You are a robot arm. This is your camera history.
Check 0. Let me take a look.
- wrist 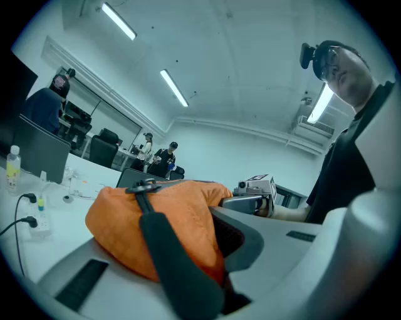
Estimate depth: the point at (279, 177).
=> around 6.2 ft
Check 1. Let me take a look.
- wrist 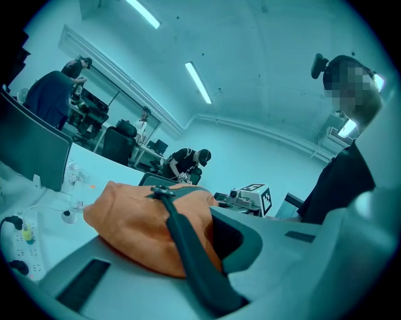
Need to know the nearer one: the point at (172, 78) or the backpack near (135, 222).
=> the backpack near (135, 222)
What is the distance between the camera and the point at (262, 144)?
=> around 7.2 ft
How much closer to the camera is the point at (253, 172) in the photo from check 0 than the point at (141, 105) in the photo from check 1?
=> 1.4 ft
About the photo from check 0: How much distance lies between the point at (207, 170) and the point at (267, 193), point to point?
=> around 7.8 ft
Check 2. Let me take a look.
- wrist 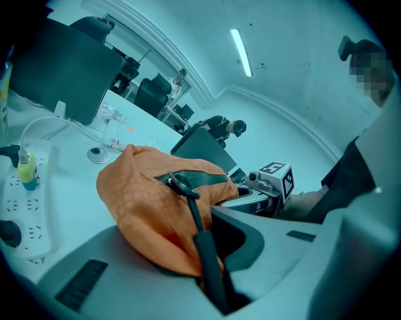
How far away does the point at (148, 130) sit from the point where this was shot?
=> around 1.8 ft
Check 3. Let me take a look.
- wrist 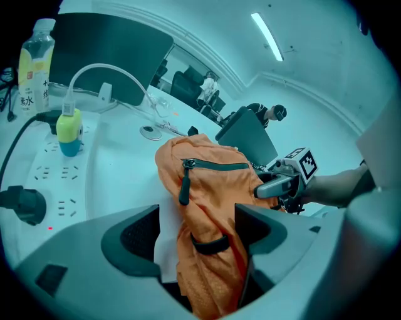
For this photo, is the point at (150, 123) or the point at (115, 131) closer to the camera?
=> the point at (115, 131)
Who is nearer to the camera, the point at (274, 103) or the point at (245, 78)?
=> the point at (274, 103)
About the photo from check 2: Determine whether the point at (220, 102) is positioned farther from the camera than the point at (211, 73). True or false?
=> true
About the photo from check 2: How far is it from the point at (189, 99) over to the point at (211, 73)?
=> around 3.7 ft
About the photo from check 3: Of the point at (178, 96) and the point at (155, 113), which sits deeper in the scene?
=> the point at (178, 96)
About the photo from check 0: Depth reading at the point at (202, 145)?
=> around 9.4 ft
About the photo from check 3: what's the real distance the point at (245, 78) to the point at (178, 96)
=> around 9.0 ft
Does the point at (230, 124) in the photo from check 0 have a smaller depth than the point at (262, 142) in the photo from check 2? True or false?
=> false
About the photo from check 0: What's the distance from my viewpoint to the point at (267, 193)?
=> around 0.6 ft
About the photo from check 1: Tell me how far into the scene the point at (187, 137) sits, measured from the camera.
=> around 11.0 ft
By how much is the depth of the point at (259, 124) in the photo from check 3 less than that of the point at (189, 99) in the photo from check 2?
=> 8.4 ft
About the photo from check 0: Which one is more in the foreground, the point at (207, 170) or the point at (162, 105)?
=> the point at (207, 170)
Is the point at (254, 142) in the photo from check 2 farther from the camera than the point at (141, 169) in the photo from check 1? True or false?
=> false
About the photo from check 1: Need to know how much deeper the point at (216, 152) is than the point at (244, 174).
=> around 1.7 ft
